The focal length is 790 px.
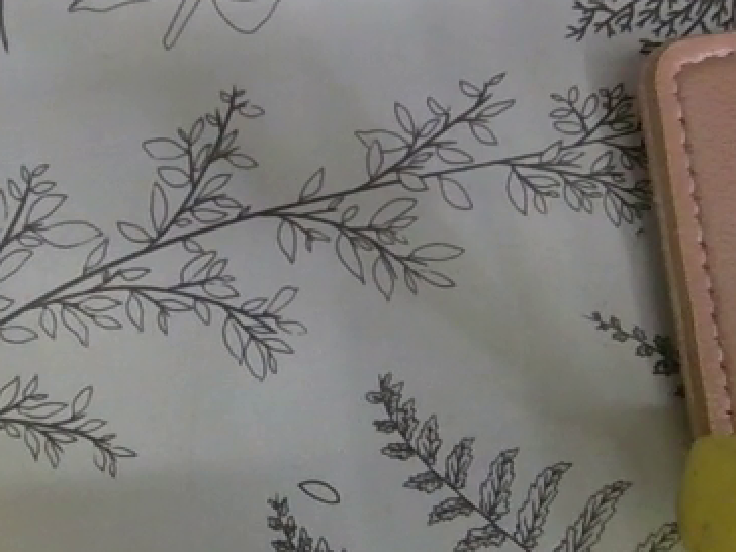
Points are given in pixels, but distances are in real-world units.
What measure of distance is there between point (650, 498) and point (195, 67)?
0.079 m

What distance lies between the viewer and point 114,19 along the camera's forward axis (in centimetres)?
9.2

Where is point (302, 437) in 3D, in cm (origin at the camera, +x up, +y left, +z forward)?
(-2.0, 0.8, 10.0)

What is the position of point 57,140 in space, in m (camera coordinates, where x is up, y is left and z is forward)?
(0.017, 0.038, 0.092)

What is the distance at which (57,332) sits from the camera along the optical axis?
94 mm

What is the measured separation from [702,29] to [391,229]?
48mm

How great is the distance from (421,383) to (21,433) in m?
0.050

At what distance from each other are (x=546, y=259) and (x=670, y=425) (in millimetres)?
26

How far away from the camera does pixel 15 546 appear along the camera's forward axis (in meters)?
0.095

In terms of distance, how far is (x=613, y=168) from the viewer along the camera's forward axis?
10.3cm

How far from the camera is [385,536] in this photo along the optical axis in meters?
0.102

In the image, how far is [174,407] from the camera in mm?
97

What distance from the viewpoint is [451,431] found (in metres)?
0.103

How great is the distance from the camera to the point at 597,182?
4.07 inches

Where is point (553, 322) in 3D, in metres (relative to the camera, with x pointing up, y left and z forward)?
(-0.006, -0.023, 0.104)

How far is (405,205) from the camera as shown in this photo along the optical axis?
10.0 centimetres

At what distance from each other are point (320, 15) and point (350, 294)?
0.115ft
